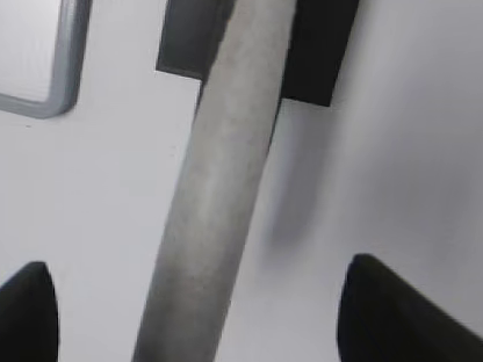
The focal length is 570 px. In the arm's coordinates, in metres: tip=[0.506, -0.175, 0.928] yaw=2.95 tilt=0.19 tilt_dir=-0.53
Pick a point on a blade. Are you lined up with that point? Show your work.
Blade: at (215, 197)
Going straight down, the gripper lands at: (199, 305)
Offset right in the picture ~ 0.002 m
Offset up in the picture ~ 0.024 m
Picture right, in the arm's axes = (cos(yaw), sin(yaw)) = (cos(2.95), sin(2.95)) = (-0.982, 0.190)
Picture up, in the arm's axes = (-sin(yaw), cos(yaw)) = (-0.190, -0.982)
Move = offset right * picture right + offset up * picture up = 0.002 * (-0.982, 0.190) + 0.024 * (-0.190, -0.982) = (-0.007, -0.023) m
Target = tip + move = (0.506, -0.175) + (-0.007, -0.023) = (0.499, -0.198) m
Length of the move = sqrt((-0.007)**2 + (-0.023)**2) = 0.024 m
Lined up (within 0.02 m)? 0.024 >= 0.02, so no
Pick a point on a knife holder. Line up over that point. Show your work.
Knife holder: at (332, 22)
Going straight down, the gripper lands at: (199, 305)
Offset right in the picture ~ 0.033 m
Offset up in the picture ~ 0.047 m
Picture right, in the arm's axes = (cos(yaw), sin(yaw)) = (cos(2.95), sin(2.95)) = (-0.982, 0.190)
Picture up, in the arm's axes = (-sin(yaw), cos(yaw)) = (-0.190, -0.982)
Move = offset right * picture right + offset up * picture up = 0.033 * (-0.982, 0.190) + 0.047 * (-0.190, -0.982) = (-0.041, -0.040) m
Target = tip + move = (0.506, -0.175) + (-0.041, -0.040) = (0.465, -0.215) m
Length of the move = sqrt((-0.041)**2 + (-0.040)**2) = 0.057 m
Lined up before moving (within 0.02 m)? 0.057 >= 0.02, so no
